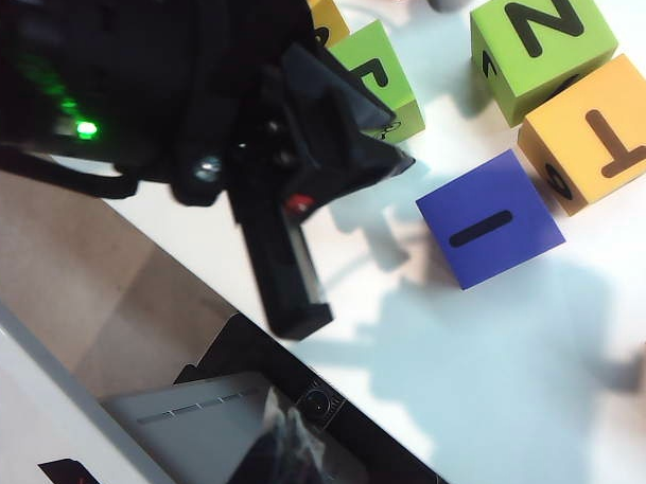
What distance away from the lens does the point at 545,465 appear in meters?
0.258

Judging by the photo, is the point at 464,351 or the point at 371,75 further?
the point at 464,351

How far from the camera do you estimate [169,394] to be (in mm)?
672

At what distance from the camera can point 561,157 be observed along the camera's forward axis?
22.2 centimetres

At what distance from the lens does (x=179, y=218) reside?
13.41 inches

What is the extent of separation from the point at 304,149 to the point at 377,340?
0.609ft

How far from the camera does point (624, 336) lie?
25.2cm

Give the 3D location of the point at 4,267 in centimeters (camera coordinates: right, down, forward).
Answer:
(-92.1, 7.4, 141.5)

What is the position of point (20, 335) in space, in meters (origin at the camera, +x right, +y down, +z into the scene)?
(-0.263, 0.081, 0.425)

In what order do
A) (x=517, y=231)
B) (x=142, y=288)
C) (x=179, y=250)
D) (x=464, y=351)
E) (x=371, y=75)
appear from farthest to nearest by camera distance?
1. (x=142, y=288)
2. (x=179, y=250)
3. (x=464, y=351)
4. (x=371, y=75)
5. (x=517, y=231)

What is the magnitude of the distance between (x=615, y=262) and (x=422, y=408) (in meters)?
0.132

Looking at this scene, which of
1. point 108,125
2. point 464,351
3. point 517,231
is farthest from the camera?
point 464,351

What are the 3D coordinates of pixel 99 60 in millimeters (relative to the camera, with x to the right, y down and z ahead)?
(-52, -42, 113)

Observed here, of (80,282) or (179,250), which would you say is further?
(80,282)

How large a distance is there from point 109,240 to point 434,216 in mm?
1240

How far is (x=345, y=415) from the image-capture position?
3.036 ft

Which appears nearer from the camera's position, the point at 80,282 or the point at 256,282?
the point at 256,282

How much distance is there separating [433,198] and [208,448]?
1.642ft

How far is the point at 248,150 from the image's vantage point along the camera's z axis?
14.4 cm

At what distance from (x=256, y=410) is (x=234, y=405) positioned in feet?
0.164

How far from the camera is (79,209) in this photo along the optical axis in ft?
4.416

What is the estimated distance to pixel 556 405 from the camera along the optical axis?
259 mm

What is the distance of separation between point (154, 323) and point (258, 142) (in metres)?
1.202
